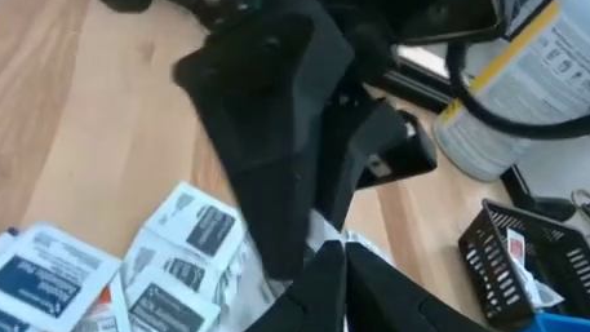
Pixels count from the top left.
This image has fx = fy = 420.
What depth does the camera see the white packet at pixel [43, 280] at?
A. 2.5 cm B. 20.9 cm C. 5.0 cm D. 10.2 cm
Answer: B.
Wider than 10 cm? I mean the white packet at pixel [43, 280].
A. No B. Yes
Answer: A.
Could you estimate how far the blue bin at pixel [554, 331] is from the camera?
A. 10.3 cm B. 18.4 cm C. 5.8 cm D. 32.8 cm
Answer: D.
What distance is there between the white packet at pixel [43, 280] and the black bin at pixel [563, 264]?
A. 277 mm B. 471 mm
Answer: B.
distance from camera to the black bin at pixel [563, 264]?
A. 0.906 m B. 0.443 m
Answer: B.
